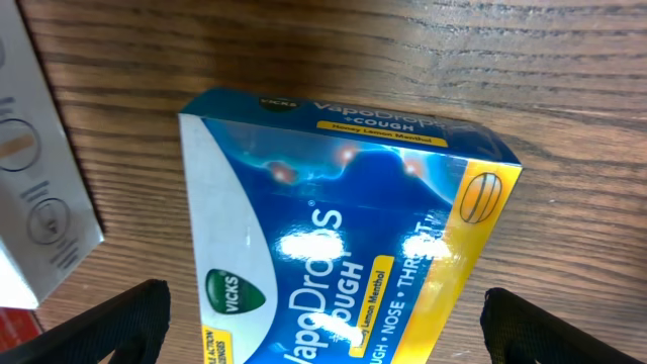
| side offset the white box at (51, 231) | Left by 9 centimetres. |
